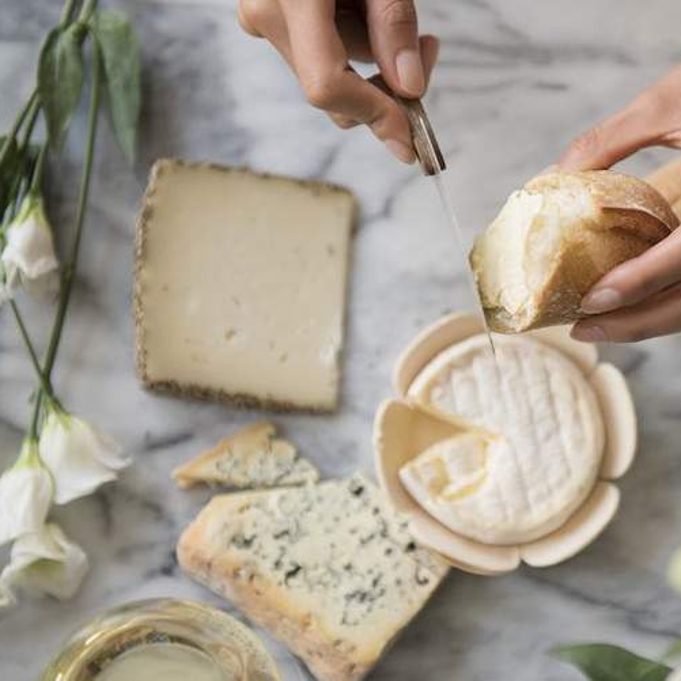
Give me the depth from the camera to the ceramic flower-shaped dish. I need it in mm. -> 892
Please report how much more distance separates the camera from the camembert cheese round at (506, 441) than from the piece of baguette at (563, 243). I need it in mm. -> 148
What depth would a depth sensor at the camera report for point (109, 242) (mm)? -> 918
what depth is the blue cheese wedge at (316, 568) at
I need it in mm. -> 886
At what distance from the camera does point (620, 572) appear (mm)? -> 909
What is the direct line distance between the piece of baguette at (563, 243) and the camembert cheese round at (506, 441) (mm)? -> 177
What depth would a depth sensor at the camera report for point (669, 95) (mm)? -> 800
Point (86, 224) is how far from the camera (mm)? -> 918
